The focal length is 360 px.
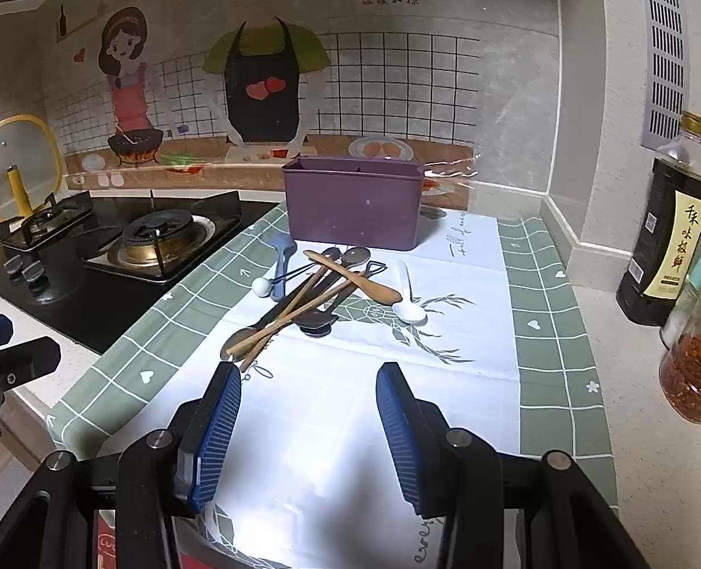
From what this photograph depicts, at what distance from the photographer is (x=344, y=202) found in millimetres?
460

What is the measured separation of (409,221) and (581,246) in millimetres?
241

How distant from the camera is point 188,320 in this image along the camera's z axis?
0.348 metres

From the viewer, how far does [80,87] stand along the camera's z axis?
663 mm

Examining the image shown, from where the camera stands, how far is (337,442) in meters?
0.242

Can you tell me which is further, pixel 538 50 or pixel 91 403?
pixel 538 50

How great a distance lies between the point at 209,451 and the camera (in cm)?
7.4

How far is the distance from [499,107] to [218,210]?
500 mm

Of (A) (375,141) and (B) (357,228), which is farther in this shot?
(A) (375,141)

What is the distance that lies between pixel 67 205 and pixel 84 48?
1.521 ft

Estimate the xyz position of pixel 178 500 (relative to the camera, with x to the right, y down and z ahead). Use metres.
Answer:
(-0.035, 0.046, 0.058)

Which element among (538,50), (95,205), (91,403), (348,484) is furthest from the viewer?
(95,205)

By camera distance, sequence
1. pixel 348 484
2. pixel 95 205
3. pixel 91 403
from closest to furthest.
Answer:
pixel 348 484 < pixel 91 403 < pixel 95 205

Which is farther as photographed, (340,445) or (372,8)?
(372,8)

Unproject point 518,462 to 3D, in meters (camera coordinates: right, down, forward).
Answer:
(0.043, 0.044, 0.073)

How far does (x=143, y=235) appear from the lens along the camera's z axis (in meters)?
0.474

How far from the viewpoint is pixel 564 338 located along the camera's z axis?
12.69 inches

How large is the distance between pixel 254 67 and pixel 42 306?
0.560m

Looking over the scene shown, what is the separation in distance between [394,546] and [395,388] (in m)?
0.141

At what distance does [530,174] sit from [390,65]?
1.001ft

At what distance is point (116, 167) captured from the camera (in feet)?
2.567

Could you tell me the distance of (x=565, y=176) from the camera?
1.521ft

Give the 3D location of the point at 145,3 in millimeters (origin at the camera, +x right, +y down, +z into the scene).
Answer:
(-440, -645, 510)
